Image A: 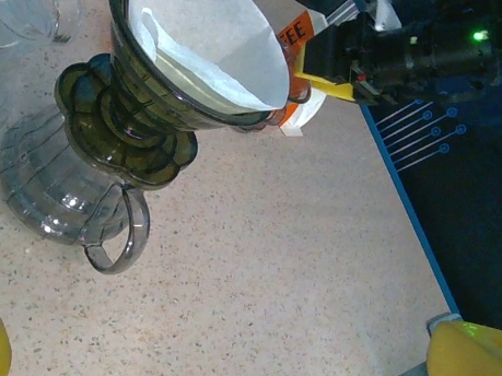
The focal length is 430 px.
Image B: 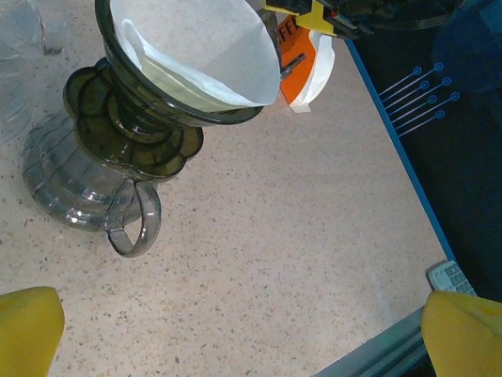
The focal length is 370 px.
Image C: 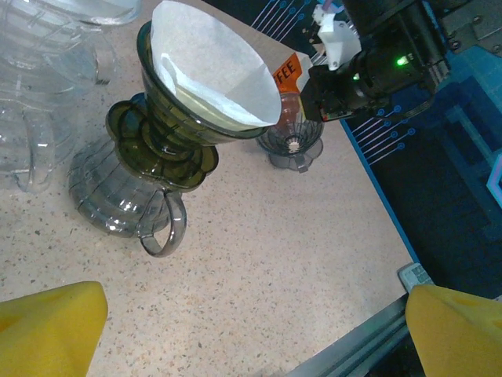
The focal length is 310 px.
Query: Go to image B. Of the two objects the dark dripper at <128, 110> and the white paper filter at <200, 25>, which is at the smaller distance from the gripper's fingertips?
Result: The dark dripper.
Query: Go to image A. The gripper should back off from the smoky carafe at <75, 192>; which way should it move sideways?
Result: Right.
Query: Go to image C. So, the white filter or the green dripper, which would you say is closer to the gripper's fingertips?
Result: The green dripper.
